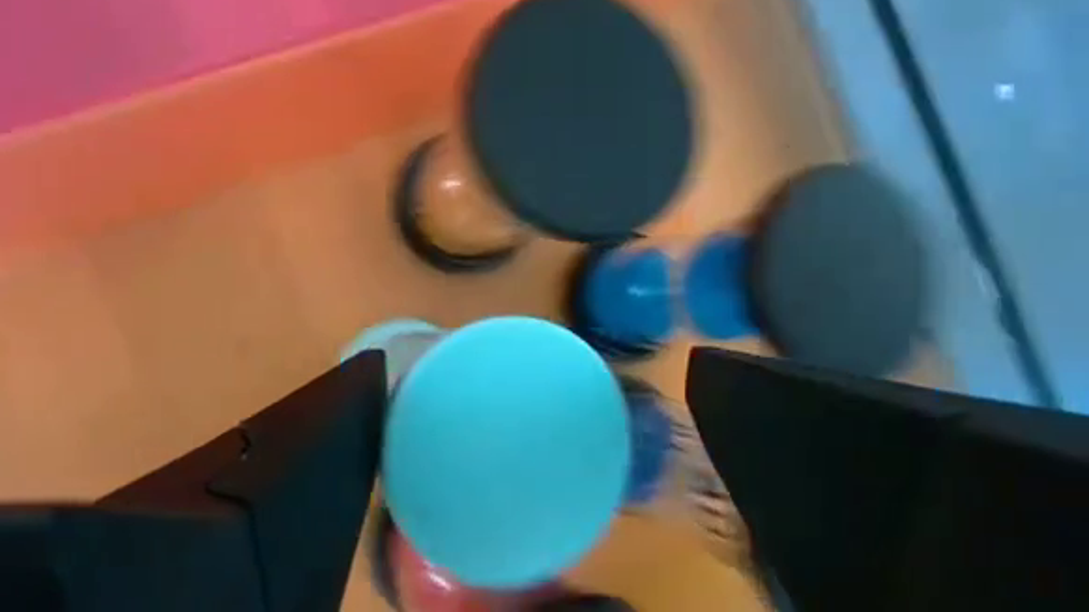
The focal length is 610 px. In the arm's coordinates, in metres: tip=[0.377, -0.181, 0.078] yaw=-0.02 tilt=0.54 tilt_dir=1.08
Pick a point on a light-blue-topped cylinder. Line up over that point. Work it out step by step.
Light-blue-topped cylinder: at (509, 429)
Going straight down, the gripper lands at: (546, 377)
Error right in the image ≈ -0.010 m
Error up in the image ≈ -0.008 m
Image right, in the arm's axes = (cos(yaw), sin(yaw)) = (cos(-0.02), sin(-0.02)) = (1.000, -0.020)
Image up, in the arm's axes = (-sin(yaw), cos(yaw)) = (0.020, 1.000)
Move = error right × image right + error up × image up = -0.010 × (1.000, -0.020) + (-0.008) × (0.020, 1.000) = (-0.010, -0.008) m
Goal = tip + move = (0.377, -0.181) + (-0.010, -0.008) = (0.367, -0.189) m
Distance to move = √((-0.010)² + (-0.008)²) = 0.013 m
Lined up to begin with (within 0.02 m)? 0.013 < 0.02, so yes
